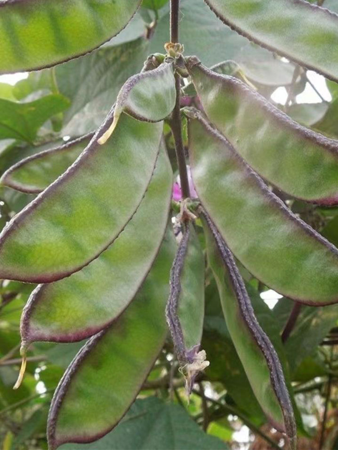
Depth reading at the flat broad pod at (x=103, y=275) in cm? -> 31.8
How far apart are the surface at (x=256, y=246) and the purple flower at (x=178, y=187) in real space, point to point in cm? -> 11.0
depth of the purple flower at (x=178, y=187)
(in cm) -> 42.0
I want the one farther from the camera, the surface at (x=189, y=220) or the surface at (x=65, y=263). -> surface at (x=189, y=220)
